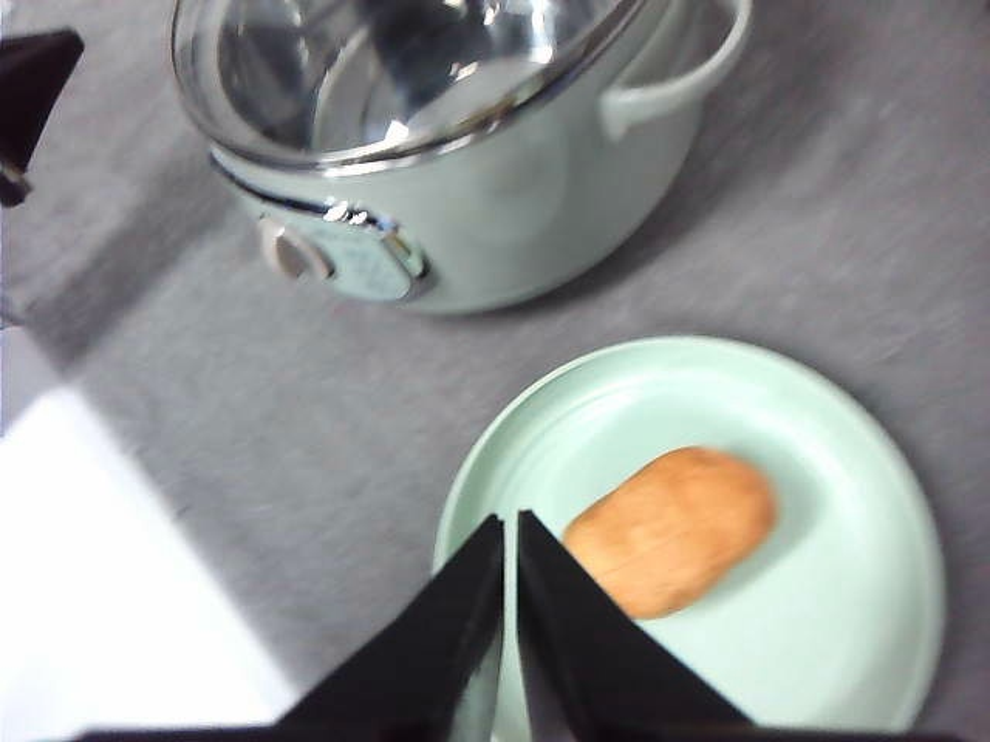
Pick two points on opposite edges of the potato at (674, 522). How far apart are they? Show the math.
Real size ≈ 4.8 cm
Edge pixels: (635, 474), (718, 577)
Size in the image = √((718 - 635)² + (577 - 474)²) = 132 px
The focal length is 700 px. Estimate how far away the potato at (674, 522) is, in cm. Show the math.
Distance from the camera = focal length × real size / size in the image = 700 × 4.8 / 132 = 25.5 cm
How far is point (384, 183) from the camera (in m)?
0.275
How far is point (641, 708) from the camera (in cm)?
6.9
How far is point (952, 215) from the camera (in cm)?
33.8
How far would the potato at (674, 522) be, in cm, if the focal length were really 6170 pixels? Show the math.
Distance from the camera = focal length × real size / size in the image = 6170 × 4.8 / 132 = 224.4 cm
